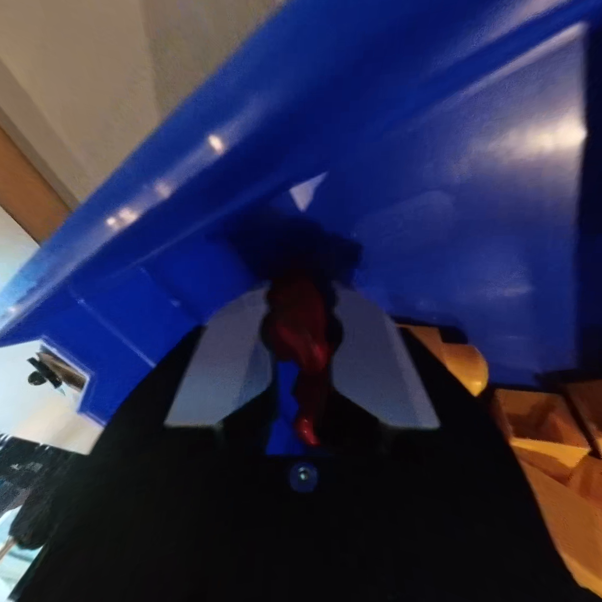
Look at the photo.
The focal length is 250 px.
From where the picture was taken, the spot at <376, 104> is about 4.4 centimeters away.
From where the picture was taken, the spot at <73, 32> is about 10.9 centimeters away.
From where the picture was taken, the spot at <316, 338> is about 10.6 centimeters away.
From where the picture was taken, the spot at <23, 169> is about 15.5 centimeters away.
